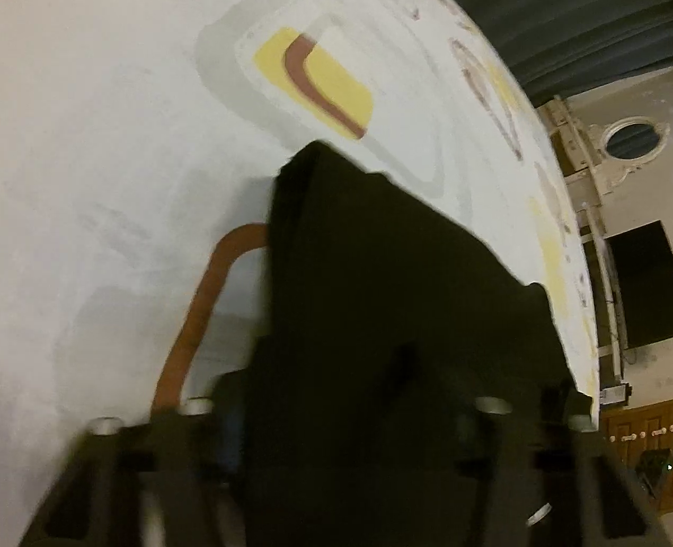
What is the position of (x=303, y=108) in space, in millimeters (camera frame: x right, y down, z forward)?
(-18, -88, 156)

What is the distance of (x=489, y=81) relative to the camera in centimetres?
60.3

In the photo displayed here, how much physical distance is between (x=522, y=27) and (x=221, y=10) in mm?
3043

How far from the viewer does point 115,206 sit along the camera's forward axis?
86mm

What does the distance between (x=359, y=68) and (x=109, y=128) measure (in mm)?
187

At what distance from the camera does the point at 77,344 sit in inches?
2.71

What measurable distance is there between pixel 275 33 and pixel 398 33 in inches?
8.47

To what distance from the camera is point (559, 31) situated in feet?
5.64

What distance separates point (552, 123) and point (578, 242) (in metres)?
2.03

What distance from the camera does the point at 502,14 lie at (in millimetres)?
1766

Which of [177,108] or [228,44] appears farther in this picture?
[228,44]

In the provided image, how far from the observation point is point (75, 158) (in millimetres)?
77

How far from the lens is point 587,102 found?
2224 millimetres

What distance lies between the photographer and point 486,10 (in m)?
1.77

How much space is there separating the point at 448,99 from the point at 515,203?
0.564 ft

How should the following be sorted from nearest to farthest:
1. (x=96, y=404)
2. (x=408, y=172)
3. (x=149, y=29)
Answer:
(x=96, y=404), (x=149, y=29), (x=408, y=172)

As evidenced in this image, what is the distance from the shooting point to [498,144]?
42.9cm

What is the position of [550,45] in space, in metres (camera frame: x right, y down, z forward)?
(1.919, -2.024, 1.873)

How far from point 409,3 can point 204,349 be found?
0.58 m

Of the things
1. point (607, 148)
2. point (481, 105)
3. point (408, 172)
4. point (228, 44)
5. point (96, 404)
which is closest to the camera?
point (96, 404)

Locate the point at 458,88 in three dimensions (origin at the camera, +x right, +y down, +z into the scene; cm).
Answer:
(16.6, -25.3, 36.9)

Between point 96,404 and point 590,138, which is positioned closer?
point 96,404
